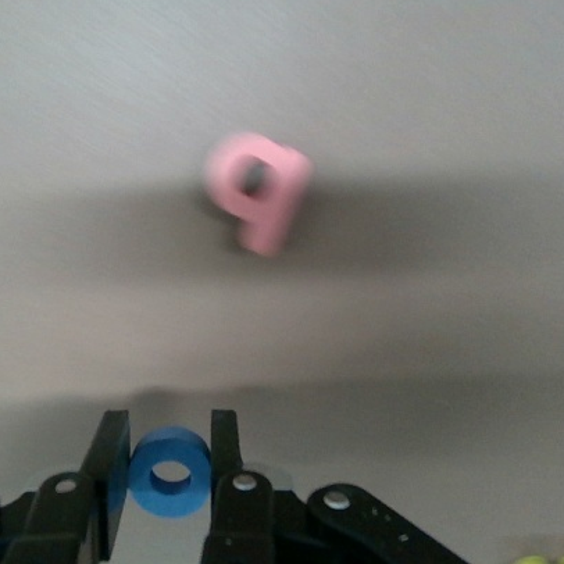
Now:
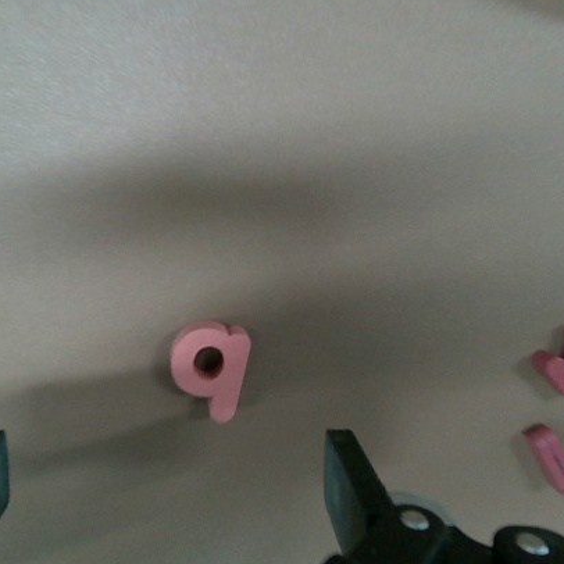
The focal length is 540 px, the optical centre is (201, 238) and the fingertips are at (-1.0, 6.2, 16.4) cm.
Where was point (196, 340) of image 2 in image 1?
[243, 148]
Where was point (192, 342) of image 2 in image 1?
[238, 149]
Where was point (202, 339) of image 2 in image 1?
[249, 148]
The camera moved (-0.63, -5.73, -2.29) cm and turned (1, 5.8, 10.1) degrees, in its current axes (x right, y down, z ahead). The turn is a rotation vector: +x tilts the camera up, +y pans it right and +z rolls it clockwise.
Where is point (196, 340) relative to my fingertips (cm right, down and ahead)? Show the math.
Same point in image 1: (243, 148)
Lens distortion: small
Corrected for the turn = (243, 148) rotated by (-1, -5.8, -10.1) degrees = (173, 157)
Disparity in y = 157 - 340 = -183 px
Pixels from centre = 157 - 238 = -81 px
Depth = (focal length * move down - pixels from centre * move ahead) / disparity = (540 * (-5.73) - (-81) * (-2.29)) / (-183) = (-3094.2 - 185.49) / (-183) = -3279.69 / (-183) = 17.9 cm
Right of the camera = (x - centre x) * depth / focal length = (196 - 201) * 17.9 / 540 = -0.2 cm
Down from the camera = (y - centre y) * depth / focal length = (340 - 238) * 17.9 / 540 = 3.4 cm
Offset = (right, down, depth) - fingertips = (-0.2, 3.4, 17.9) - (-1.0, 6.2, 16.4) = (0.8, -2.8, 1.5) cm
Between the fingers? no
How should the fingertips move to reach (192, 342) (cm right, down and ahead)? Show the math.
Same point in image 1: (238, 149)
Lens distortion: small
Corrected for the turn = (238, 149) rotated by (-1, -5.8, -10.1) degrees = (168, 158)
Disparity in y = 158 - 342 = -184 px
Pixels from centre = 158 - 238 = -80 px
Depth = (focal length * move down - pixels from centre * move ahead) / disparity = (540 * (-5.73) - (-80) * (-2.29)) / (-184) = (-3094.2 - 183.2) / (-184) = -3277.4 / (-184) = 17.8 cm
Right of the camera = (x - centre x) * depth / focal length = (192 - 201) * 17.8 / 540 = -0.3 cm
Down from the camera = (y - centre y) * depth / focal length = (342 - 238) * 17.8 / 540 = 3.4 cm
Offset = (right, down, depth) - fingertips = (-0.3, 3.4, 17.8) - (-1.0, 6.2, 16.4) = (0.7, -2.8, 1.4) cm
Between the fingers? no
